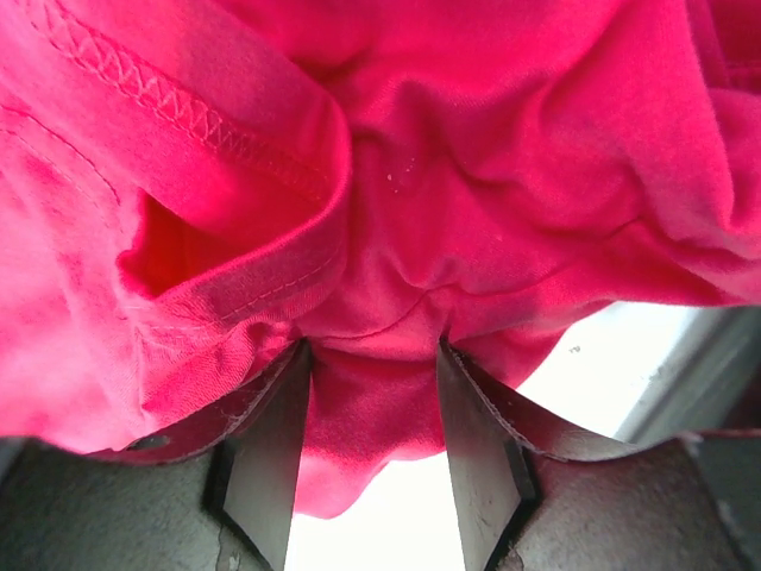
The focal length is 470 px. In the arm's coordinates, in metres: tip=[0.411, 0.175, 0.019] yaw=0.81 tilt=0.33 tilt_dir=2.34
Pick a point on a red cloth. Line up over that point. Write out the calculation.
Red cloth: at (239, 177)
Spot straight below the gripper: (372, 351)
Error right in the image ≈ -0.030 m
Error up in the image ≈ 0.063 m
Image right, in the arm's axes = (cos(yaw), sin(yaw)) = (cos(0.81), sin(0.81)) = (0.689, 0.724)
Image up, in the arm's axes = (-sin(yaw), cos(yaw)) = (-0.724, 0.689)
Move = error right * image right + error up * image up = -0.030 * (0.689, 0.724) + 0.063 * (-0.724, 0.689) = (-0.066, 0.022) m
Target = tip + move = (0.411, 0.175) + (-0.066, 0.022) = (0.345, 0.197) m
Distance to move = sqrt((-0.066)^2 + 0.022^2) = 0.070 m
Lined up to begin with (within 0.02 m)? 0.070 >= 0.02, so no
